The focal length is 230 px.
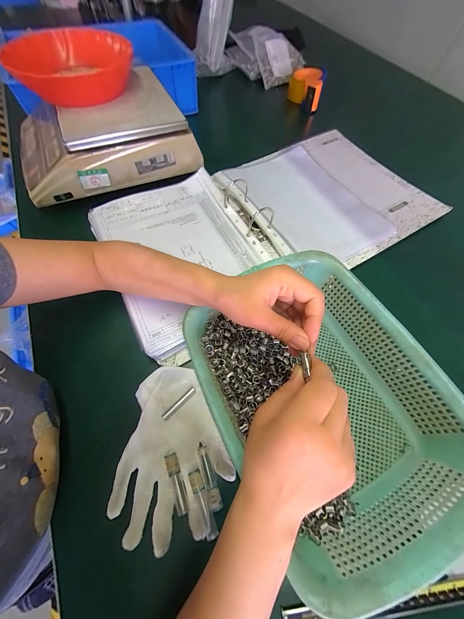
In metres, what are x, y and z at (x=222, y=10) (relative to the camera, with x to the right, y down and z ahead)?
(-0.026, -0.782, 0.597)

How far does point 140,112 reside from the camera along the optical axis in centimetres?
39.5

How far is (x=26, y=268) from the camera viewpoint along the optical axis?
239mm

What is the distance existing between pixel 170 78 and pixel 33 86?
291 millimetres

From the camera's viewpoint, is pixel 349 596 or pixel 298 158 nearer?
pixel 349 596

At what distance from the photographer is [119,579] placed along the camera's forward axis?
26.1 cm

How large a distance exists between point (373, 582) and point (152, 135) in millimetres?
598

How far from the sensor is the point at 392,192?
1.587 feet

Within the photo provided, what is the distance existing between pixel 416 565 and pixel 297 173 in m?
0.595

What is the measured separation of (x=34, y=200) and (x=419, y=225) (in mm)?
698

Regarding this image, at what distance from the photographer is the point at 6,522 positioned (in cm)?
17.4

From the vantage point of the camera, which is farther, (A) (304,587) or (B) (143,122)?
(B) (143,122)

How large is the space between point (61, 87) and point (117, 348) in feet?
1.350

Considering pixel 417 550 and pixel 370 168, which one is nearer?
pixel 417 550

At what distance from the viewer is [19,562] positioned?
0.182 m

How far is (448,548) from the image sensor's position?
0.176 metres

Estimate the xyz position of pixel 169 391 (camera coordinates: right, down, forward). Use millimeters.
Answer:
(-81, 106, 295)

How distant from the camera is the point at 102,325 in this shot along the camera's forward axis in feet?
1.144

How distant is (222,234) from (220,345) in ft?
0.694

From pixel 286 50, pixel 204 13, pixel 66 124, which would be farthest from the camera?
pixel 286 50

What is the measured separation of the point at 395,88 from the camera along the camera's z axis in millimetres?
745

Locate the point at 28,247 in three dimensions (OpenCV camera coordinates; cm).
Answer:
(-21.9, -6.7, 24.5)

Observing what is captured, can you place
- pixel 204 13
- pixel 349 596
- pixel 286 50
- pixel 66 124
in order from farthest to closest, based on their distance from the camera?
pixel 286 50, pixel 204 13, pixel 66 124, pixel 349 596
